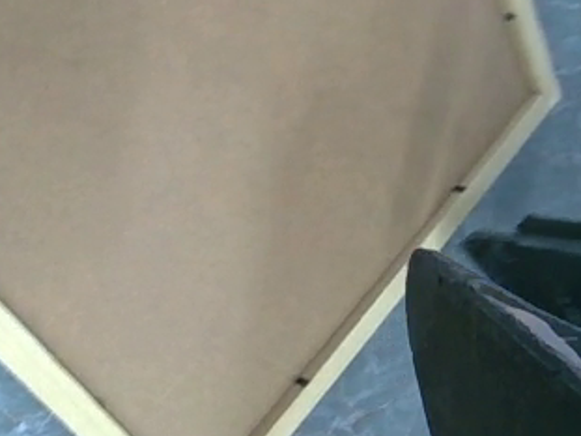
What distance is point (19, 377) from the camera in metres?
0.32

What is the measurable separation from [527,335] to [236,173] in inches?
10.79

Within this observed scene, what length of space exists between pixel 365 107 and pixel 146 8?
0.14 meters

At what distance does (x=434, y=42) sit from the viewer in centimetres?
44.4

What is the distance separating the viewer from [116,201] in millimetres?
332

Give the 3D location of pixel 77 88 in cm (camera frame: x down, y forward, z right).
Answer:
(-5.0, 30.6, -8.4)

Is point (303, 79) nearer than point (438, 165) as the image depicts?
Yes

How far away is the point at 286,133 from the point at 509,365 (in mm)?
287

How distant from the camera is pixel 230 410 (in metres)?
0.41

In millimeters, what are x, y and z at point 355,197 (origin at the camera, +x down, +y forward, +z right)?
(-11, 431, 32)

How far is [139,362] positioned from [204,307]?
0.131ft

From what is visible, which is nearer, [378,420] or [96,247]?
[96,247]

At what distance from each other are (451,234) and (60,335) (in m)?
0.24

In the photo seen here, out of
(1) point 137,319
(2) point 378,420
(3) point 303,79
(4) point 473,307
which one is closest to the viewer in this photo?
(4) point 473,307

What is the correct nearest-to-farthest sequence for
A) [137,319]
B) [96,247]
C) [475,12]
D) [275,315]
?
[96,247] < [137,319] < [275,315] < [475,12]

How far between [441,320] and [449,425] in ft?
0.05

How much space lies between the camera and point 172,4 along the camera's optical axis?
32.6 cm

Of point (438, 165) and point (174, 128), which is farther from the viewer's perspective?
point (438, 165)

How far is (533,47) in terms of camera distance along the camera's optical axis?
0.49m

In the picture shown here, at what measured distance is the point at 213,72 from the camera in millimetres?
349

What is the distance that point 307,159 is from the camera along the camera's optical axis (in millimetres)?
400

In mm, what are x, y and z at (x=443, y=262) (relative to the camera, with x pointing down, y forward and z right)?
(7, 140, 25)

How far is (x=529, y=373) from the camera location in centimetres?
10.1
